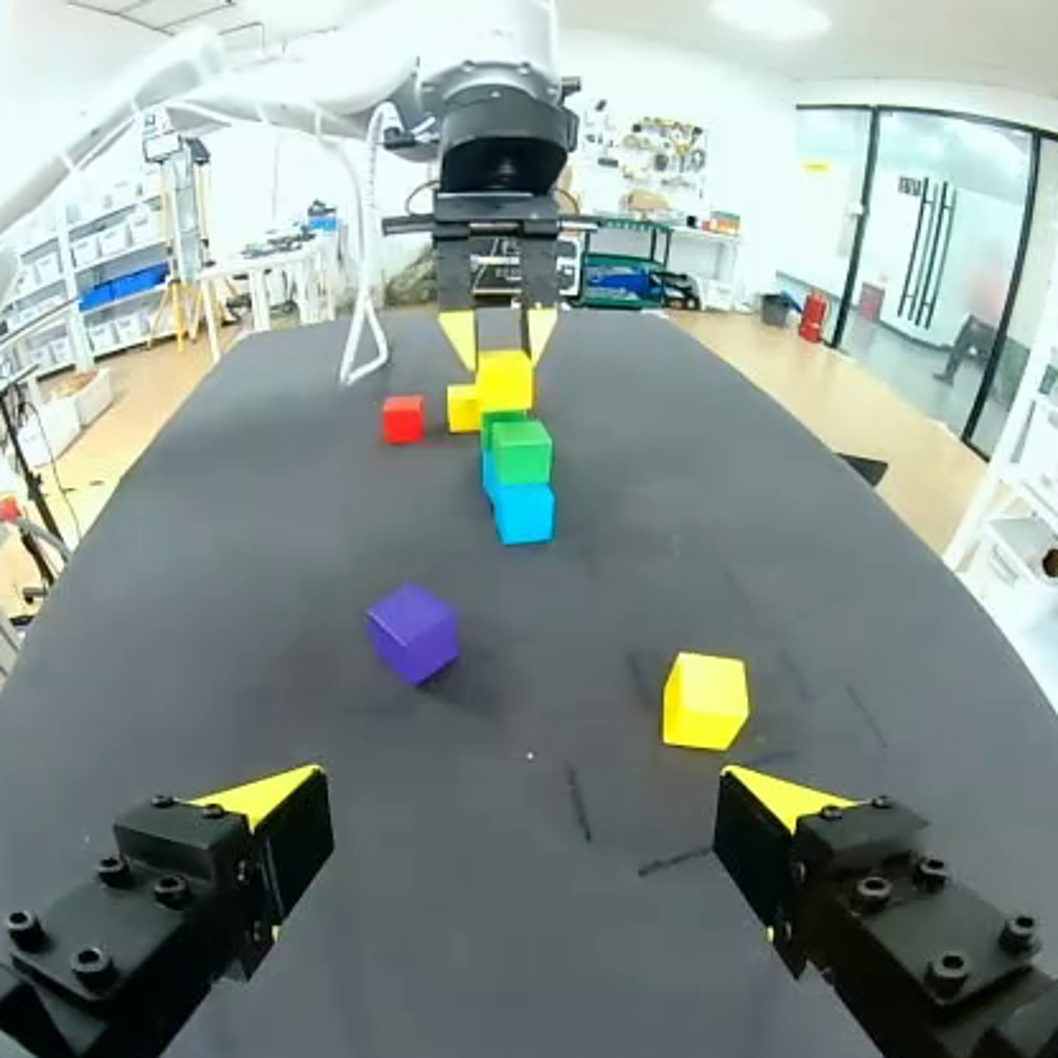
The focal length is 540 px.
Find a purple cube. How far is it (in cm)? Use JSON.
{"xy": [410, 624], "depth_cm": 22.9}
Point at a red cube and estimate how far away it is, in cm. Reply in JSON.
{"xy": [405, 413], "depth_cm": 40.1}
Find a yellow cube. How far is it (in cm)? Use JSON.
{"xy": [705, 700], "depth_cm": 20.7}
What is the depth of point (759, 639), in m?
0.27
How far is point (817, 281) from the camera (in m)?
3.56
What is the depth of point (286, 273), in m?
3.02
